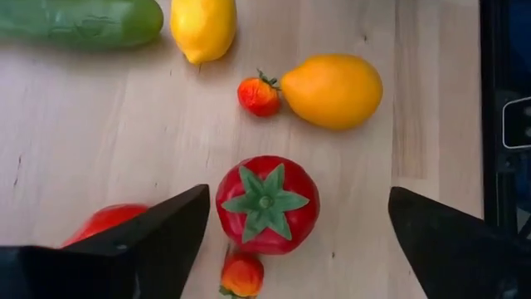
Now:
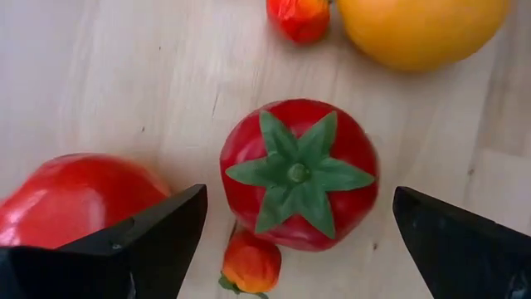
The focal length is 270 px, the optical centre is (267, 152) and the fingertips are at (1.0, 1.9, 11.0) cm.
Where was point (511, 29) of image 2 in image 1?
[400, 94]
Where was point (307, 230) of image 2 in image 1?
[275, 238]
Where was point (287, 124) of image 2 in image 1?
[256, 172]
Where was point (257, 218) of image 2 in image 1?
[242, 233]
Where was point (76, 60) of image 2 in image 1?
[105, 139]
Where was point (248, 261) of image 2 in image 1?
[239, 271]
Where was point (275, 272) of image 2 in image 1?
[260, 278]
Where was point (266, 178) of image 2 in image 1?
[246, 207]
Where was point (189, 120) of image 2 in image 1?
[189, 175]
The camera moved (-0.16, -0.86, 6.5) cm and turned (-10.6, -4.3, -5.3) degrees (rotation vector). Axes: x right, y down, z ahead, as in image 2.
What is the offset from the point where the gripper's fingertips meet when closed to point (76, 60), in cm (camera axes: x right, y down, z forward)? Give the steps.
Match in image 1: (105, 139)
Lens distortion: small
Without the rotation = (105, 139) rotated by (10.6, 4.3, 5.3) degrees = (131, 75)
Parallax in x = 131 - 76 = 55 px
Pixels from centre = 131 - 267 = -136 px
Depth = (focal length * move right - pixels from centre * move ahead) / parallax = (270 * (-0.16) - (-136) * 6.5) / 55 = (-43.2 - (-884)) / 55 = 840.8 / 55 = 15.3 cm
Right of the camera: about -11.0 cm
Down from the camera: about -5.3 cm
Offset = (right, down, depth) - fingertips = (-11.0, -5.3, 15.3) - (1.0, 1.9, 11.0) = (-12.0, -7.2, 4.3) cm
Between the fingers? no
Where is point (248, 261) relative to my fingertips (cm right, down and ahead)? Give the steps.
Match in image 1: (239, 271)
Lens distortion: small
Without the rotation = (239, 271) rotated by (10.6, 4.3, 5.3) degrees = (253, 213)
Parallax in y = 213 - 261 = -48 px
Pixels from centre = 213 - 152 = 61 px
Depth = (focal length * move down - pixels from centre * move ahead) / parallax = (270 * (-0.86) - 61 * 6.5) / (-48) = (-232.2 - 396.5) / (-48) = -628.7 / (-48) = 13.1 cm
Right of the camera = (x - centre x) * depth / focal length = (248 - 267) * 13.1 / 270 = -0.9 cm
Down from the camera = (y - centre y) * depth / focal length = (261 - 152) * 13.1 / 270 = 5.3 cm
Offset = (right, down, depth) - fingertips = (-0.9, 5.3, 13.1) - (1.0, 1.9, 11.0) = (-1.9, 3.4, 2.1) cm
Between the fingers? no
